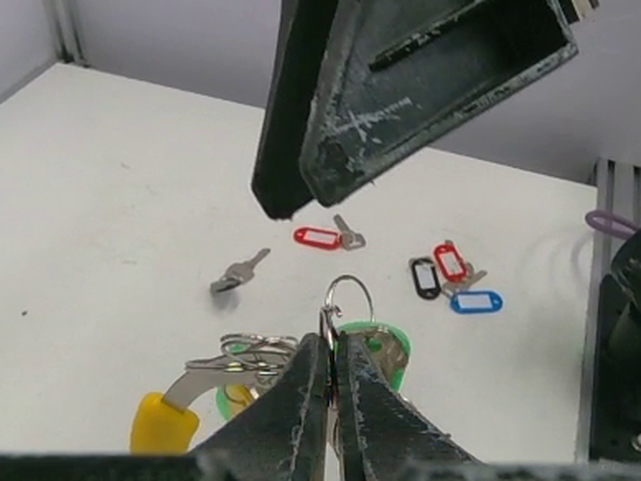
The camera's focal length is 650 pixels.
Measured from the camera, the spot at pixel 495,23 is 17.9 cm away.
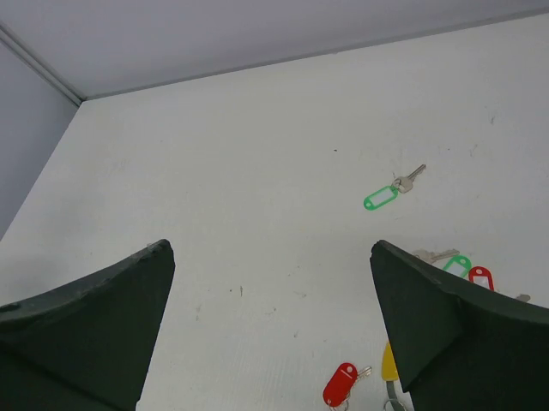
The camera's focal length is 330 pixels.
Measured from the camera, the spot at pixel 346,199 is 47.0 cm away.
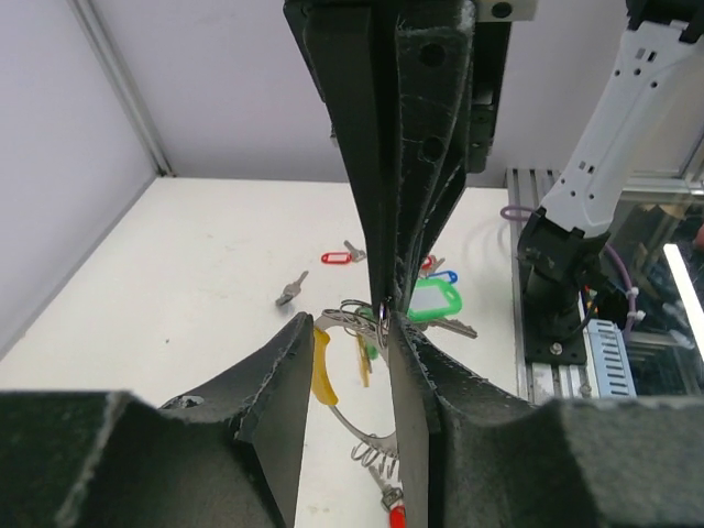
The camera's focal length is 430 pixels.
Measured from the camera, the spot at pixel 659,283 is 58.2 cm away.
